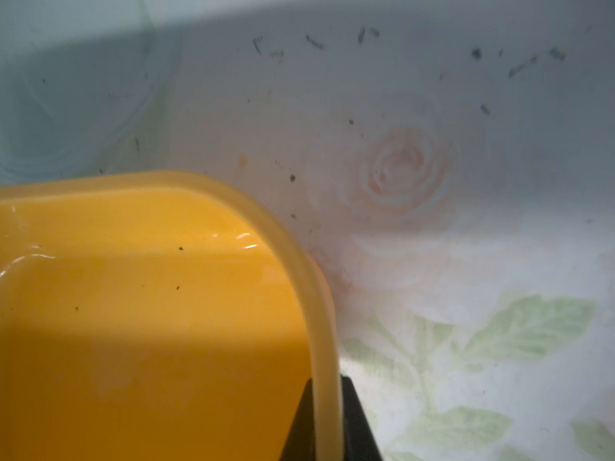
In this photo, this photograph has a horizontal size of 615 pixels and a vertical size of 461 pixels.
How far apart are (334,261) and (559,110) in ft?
0.38

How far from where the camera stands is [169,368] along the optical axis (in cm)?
13.3

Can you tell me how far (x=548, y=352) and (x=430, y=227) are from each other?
3.11 inches

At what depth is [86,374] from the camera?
0.468 feet

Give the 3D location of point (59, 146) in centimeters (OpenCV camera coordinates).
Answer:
(-20.1, -6.4, 22.8)

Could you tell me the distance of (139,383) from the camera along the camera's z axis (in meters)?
0.14

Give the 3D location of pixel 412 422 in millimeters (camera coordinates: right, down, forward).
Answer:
(66, 111, 156)

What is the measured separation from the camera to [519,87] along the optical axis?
4.01 inches

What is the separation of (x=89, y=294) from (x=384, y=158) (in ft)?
0.56

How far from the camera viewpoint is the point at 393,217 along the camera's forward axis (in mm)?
133

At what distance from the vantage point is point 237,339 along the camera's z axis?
128 millimetres

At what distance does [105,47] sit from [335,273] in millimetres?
204

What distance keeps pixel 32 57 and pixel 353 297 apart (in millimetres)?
290

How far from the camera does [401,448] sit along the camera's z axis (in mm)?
163

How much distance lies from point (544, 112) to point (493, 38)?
1.34 inches

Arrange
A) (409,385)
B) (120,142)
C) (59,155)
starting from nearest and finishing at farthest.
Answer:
(409,385) < (120,142) < (59,155)

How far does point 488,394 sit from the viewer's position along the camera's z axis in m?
0.13

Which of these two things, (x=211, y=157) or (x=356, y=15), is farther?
(x=211, y=157)

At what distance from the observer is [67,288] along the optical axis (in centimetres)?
15.1

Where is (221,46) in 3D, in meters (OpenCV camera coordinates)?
(-0.047, -0.094, 0.150)

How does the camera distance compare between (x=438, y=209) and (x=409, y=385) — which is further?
(x=409, y=385)

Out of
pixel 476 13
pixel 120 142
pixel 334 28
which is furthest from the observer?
pixel 120 142

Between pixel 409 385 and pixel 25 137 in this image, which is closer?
pixel 409 385
